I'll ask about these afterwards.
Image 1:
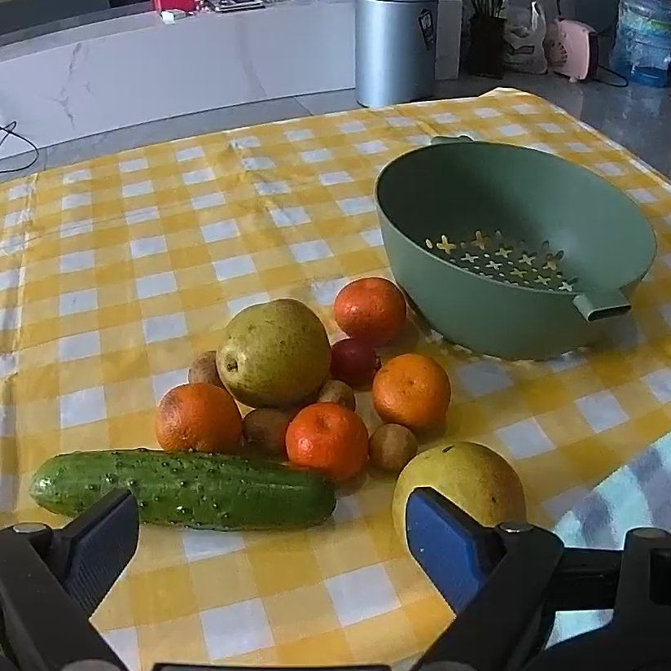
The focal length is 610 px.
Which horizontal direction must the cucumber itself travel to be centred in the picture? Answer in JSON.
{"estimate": "right"}

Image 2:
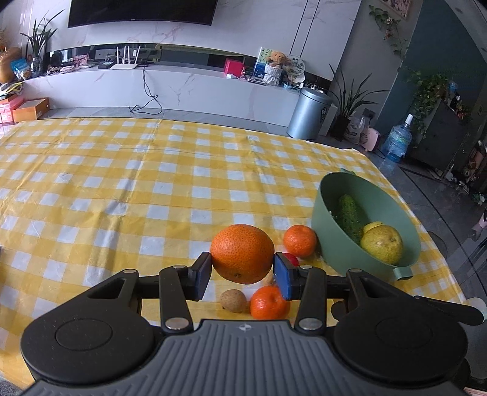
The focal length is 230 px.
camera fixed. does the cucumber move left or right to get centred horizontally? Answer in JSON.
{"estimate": "left"}

